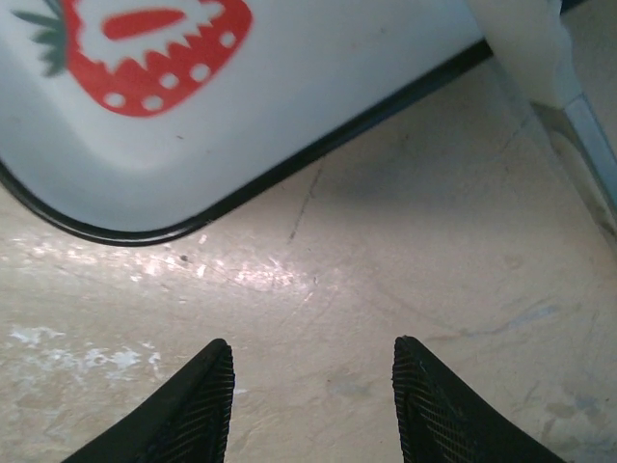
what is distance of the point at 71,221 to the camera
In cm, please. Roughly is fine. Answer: 14 centimetres
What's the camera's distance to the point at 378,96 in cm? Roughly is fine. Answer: 14 centimetres
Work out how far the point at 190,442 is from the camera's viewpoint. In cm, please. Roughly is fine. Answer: 7 centimetres
